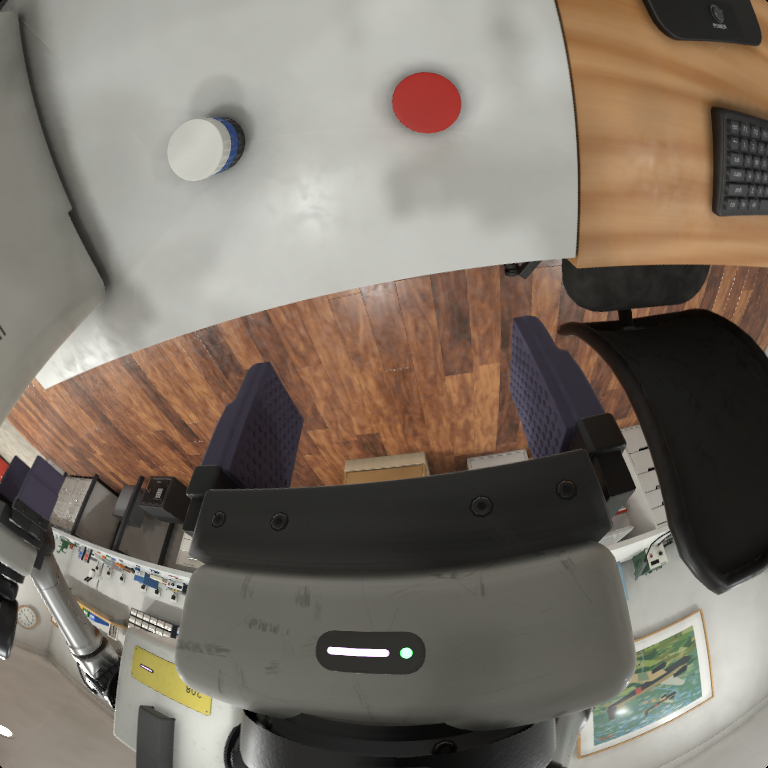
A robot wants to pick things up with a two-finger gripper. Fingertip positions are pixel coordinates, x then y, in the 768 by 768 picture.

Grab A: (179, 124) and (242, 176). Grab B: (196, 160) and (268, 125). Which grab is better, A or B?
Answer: A

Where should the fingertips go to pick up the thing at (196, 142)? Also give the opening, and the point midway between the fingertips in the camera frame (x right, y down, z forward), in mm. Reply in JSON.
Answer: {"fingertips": [[209, 105], [216, 185]], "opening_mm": 76, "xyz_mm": [-146, -202, 198]}

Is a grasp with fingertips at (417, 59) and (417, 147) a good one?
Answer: Yes

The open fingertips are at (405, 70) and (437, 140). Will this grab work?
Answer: Yes

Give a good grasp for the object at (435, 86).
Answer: [[394, 71], [455, 136]]

